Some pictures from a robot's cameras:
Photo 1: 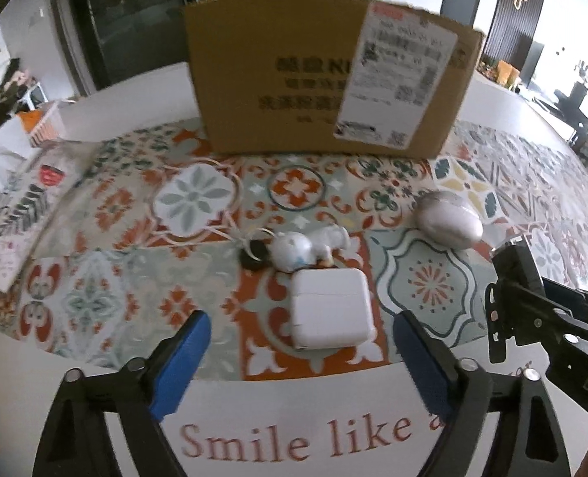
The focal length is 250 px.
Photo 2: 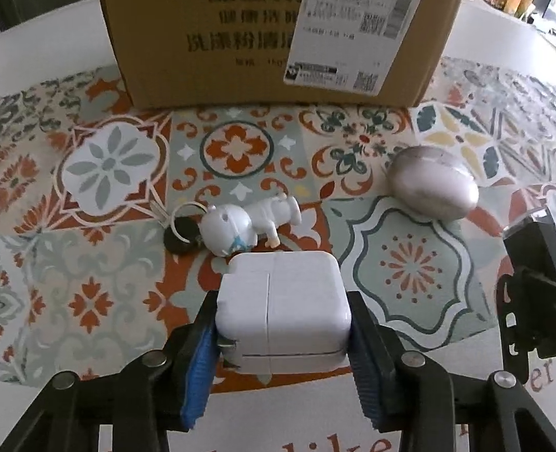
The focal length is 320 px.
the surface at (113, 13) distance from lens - 0.143 meters.
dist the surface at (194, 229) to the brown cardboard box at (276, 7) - 0.139 meters.
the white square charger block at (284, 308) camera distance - 0.098 meters.
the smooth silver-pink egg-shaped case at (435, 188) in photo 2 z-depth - 0.172 meters.
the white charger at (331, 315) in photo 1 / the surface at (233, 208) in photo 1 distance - 0.121 meters.
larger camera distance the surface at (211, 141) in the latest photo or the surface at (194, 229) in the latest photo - The surface at (211, 141) in the latest photo.
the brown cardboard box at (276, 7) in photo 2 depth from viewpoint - 0.156 meters.
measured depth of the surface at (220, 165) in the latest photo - 0.202 meters.
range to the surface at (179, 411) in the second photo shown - 0.063 meters.
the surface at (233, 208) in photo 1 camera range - 0.202 meters.
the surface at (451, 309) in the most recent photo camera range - 0.160 meters.
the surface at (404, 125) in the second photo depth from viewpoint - 0.232 meters.
